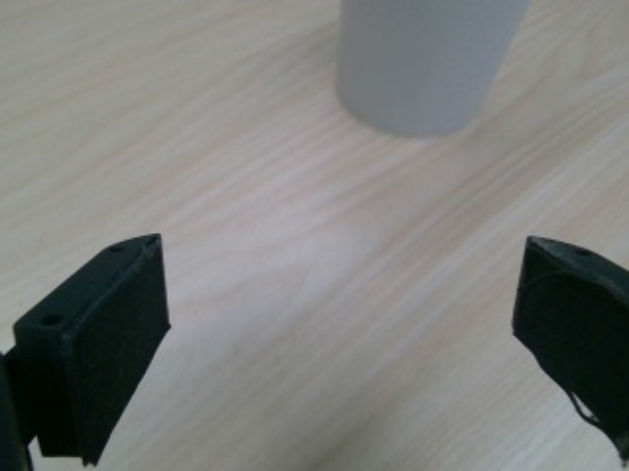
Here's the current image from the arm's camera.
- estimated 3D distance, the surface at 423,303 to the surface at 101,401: 5.0 inches
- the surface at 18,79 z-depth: 9.5 inches
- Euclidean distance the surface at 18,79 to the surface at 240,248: 7.1 inches
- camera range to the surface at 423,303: 6.7 inches
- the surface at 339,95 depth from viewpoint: 9.1 inches
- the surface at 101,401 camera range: 2.8 inches
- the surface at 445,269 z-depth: 7.0 inches
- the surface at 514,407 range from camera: 5.9 inches
